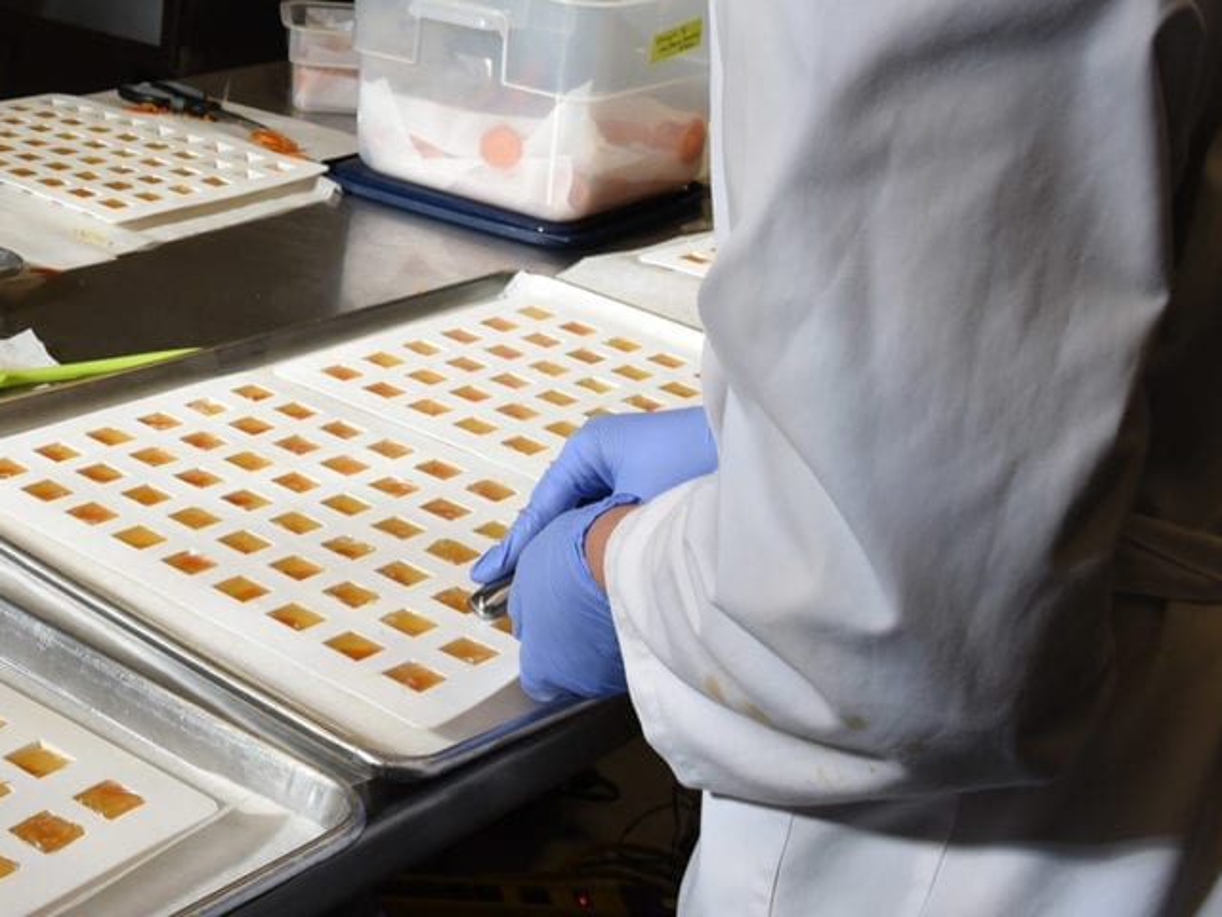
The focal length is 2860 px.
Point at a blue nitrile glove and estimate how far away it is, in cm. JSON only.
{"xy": [606, 474], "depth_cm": 166.6}
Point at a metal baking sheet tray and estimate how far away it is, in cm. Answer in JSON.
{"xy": [310, 499], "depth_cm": 177.8}
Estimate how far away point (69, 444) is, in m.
1.814
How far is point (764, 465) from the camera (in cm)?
132.1
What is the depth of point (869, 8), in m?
1.228
